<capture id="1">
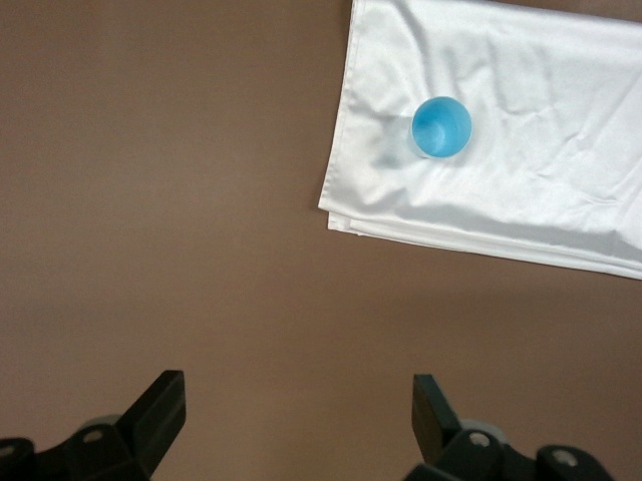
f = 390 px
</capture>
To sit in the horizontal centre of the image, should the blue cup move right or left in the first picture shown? left
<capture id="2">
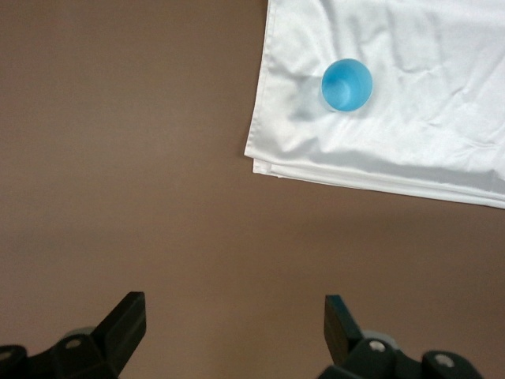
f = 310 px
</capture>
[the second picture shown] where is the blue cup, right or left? right
